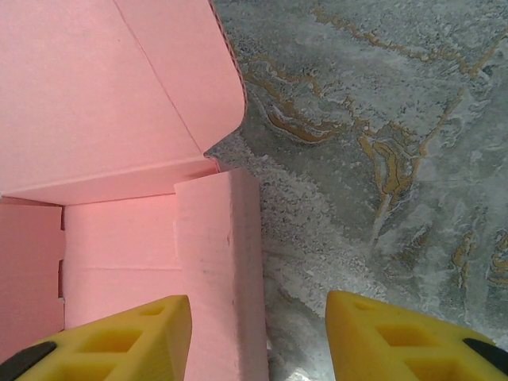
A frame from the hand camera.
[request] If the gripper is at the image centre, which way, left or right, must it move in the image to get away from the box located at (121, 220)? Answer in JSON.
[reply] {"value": "right"}
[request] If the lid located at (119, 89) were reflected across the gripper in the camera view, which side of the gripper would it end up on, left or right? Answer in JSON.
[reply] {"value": "right"}
